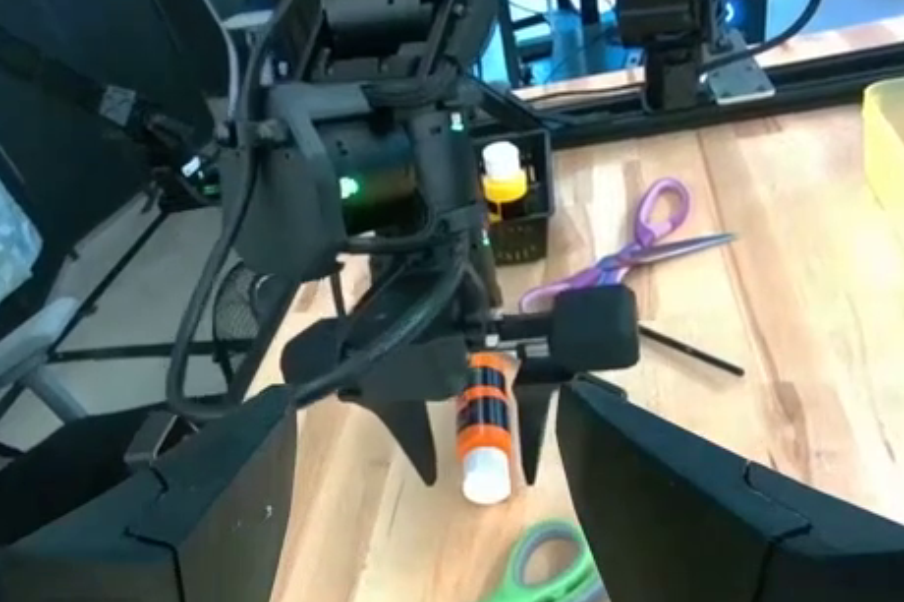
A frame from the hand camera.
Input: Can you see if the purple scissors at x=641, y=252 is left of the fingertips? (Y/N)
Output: N
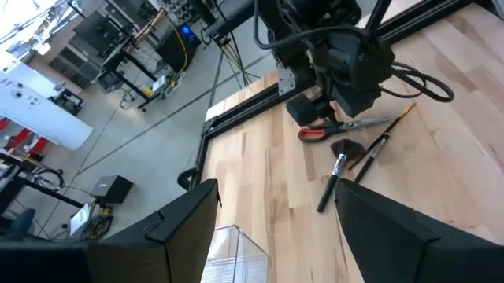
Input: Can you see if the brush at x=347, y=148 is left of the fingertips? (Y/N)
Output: N
